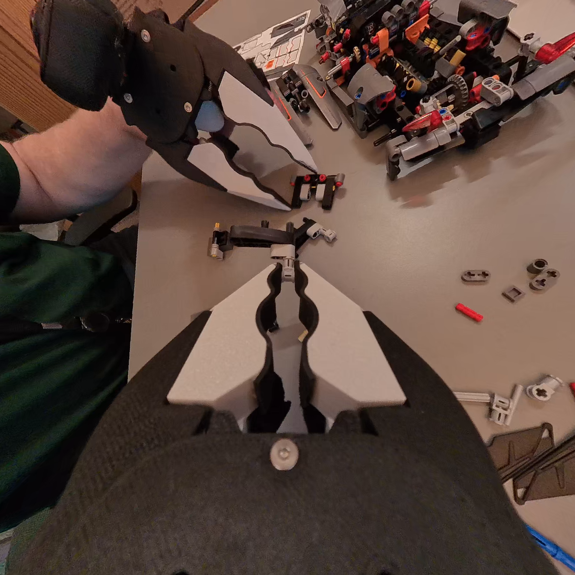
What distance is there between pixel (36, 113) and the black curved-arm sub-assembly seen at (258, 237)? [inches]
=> 29.8 inches
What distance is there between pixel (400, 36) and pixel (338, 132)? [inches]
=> 3.3 inches
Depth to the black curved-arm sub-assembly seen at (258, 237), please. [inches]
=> 5.7 inches
